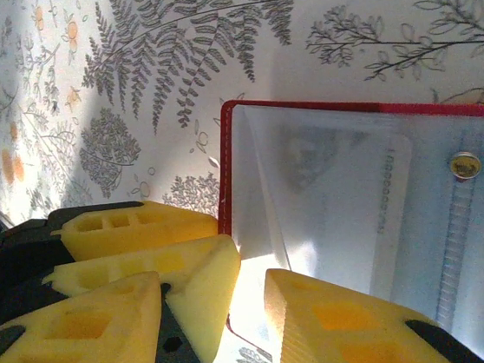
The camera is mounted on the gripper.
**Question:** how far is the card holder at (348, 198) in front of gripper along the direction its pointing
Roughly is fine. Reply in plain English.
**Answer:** The approach-axis offset between the TCP and the card holder at (348, 198) is 2cm.

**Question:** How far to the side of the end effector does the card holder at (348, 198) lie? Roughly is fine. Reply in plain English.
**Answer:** Laterally, the card holder at (348, 198) lies away from the gripper tips by 4cm to the right.

